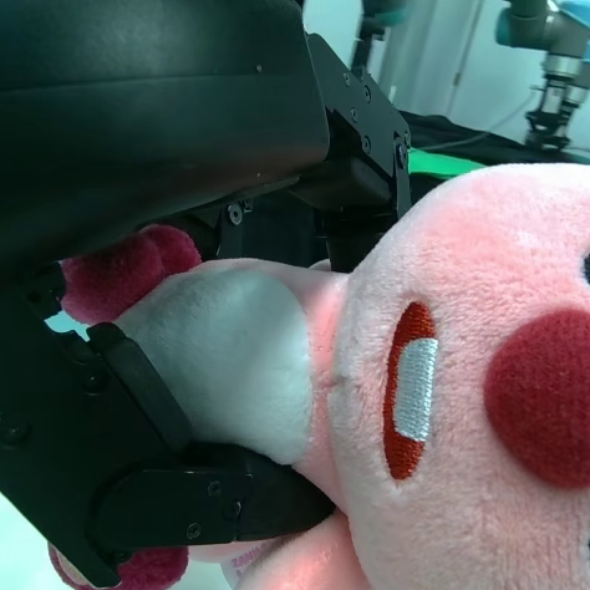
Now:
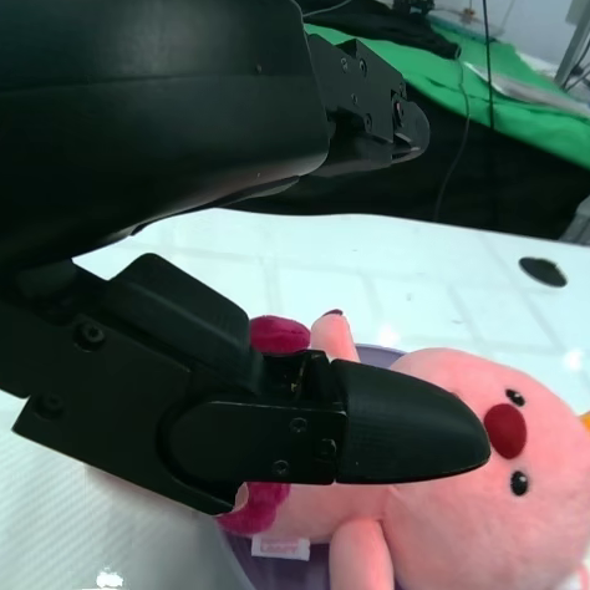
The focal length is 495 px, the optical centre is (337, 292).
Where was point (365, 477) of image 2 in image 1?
on the gripper
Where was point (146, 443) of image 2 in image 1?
on the gripper
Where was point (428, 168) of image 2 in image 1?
hidden
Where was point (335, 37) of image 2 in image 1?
[470, 166]
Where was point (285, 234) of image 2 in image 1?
hidden
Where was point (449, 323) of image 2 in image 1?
out of view
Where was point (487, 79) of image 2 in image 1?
out of view
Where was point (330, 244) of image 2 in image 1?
hidden
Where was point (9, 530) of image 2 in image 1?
out of view
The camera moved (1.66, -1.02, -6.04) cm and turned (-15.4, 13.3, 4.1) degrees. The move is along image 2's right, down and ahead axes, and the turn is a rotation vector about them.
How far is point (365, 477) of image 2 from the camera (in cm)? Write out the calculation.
Match in image 1: it moves with the camera, so can't triangulate
Depth by eye: about 10.3 cm
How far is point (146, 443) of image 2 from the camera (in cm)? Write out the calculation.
Match in image 1: it moves with the camera, so can't triangulate
Depth by eye: about 8.8 cm
